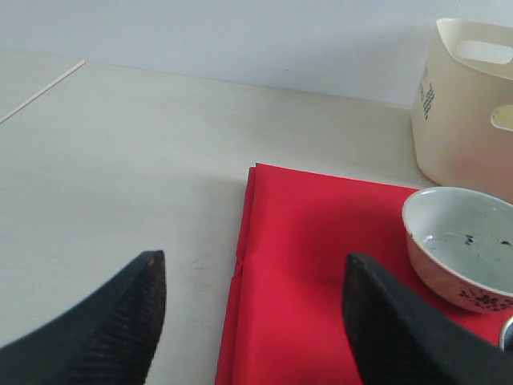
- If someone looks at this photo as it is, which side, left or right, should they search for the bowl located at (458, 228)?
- Right
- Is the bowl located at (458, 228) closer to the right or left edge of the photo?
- Right
